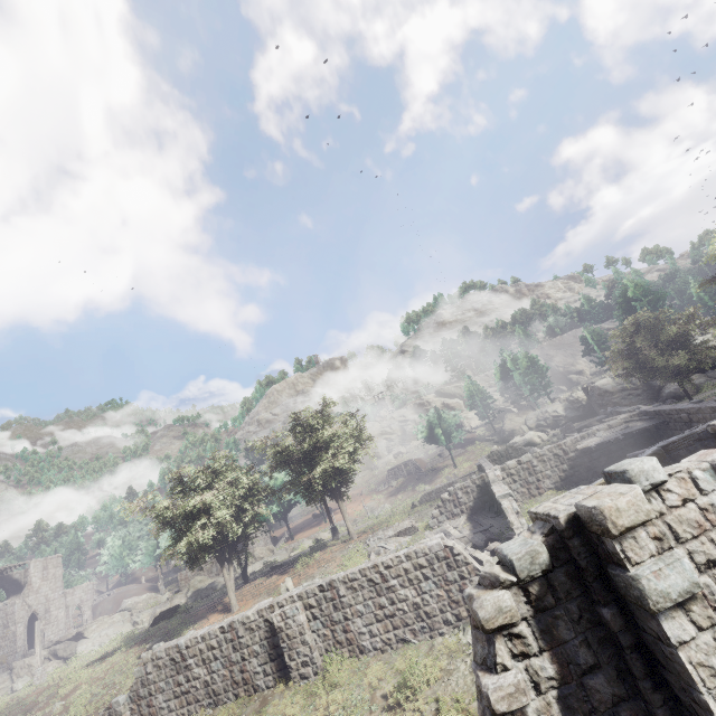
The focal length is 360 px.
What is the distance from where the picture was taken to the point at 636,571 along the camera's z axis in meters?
5.01

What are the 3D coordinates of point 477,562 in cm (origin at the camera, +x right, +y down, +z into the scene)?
(510, 874, 1532)

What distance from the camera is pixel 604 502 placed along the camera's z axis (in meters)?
5.33

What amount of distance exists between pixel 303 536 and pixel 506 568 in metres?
55.4

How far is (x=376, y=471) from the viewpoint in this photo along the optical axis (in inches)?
3086

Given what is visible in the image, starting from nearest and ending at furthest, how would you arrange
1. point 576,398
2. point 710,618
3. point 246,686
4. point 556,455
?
point 710,618, point 246,686, point 556,455, point 576,398

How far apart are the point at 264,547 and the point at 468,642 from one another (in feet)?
127

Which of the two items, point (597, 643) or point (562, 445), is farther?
point (562, 445)

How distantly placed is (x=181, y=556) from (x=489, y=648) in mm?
23636

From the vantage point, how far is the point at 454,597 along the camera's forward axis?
13.4m

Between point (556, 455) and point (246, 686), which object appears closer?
point (246, 686)

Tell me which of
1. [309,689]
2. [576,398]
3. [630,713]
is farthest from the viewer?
[576,398]

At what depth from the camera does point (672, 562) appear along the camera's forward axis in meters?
4.93

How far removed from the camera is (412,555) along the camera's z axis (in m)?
14.1

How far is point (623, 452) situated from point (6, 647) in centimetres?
6528

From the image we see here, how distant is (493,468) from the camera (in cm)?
2253

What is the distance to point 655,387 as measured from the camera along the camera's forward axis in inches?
1586

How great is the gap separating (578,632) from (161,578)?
2598 inches

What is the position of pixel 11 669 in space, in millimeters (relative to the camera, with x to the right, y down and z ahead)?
(-36602, 32936, 37844)

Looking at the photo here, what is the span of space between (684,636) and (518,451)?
1129 inches

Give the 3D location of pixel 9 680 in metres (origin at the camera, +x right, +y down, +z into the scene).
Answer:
(-36.60, 33.89, 37.59)

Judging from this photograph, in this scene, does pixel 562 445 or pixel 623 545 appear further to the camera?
pixel 562 445

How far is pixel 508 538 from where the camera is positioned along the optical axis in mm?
16969
